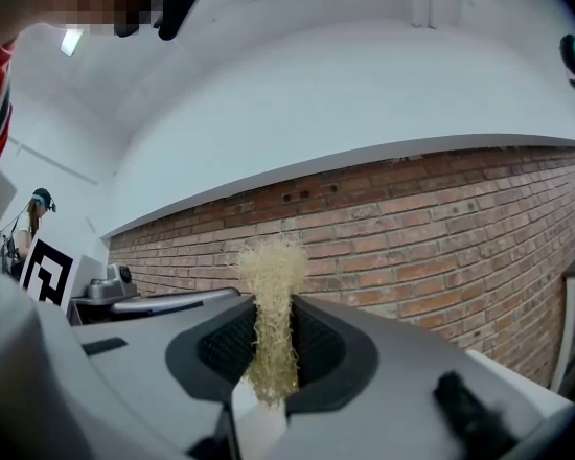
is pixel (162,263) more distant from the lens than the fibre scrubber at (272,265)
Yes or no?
yes

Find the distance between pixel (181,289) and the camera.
738 mm

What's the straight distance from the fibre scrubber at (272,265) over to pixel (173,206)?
902 mm

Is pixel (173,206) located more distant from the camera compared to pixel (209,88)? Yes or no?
no

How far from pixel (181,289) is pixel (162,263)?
266 mm

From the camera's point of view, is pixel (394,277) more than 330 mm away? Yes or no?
yes

